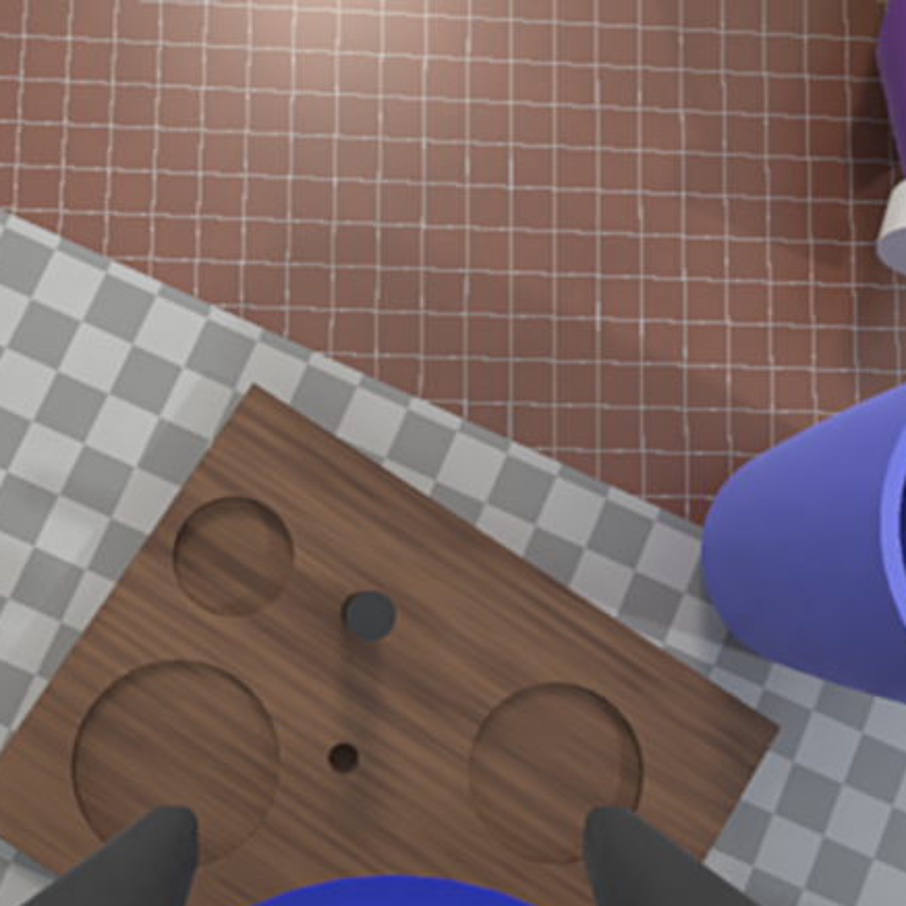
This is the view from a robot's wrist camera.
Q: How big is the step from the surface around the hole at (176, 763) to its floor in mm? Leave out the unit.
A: 3
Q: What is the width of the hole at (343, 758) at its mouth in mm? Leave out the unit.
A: 7
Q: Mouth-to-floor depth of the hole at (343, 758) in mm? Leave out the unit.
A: 6
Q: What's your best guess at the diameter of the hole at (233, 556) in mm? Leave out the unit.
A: 28
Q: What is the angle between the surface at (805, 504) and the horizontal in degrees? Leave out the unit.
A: 88
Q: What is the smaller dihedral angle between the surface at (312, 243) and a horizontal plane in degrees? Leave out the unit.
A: 0
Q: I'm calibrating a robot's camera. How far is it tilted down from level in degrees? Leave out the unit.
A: 79
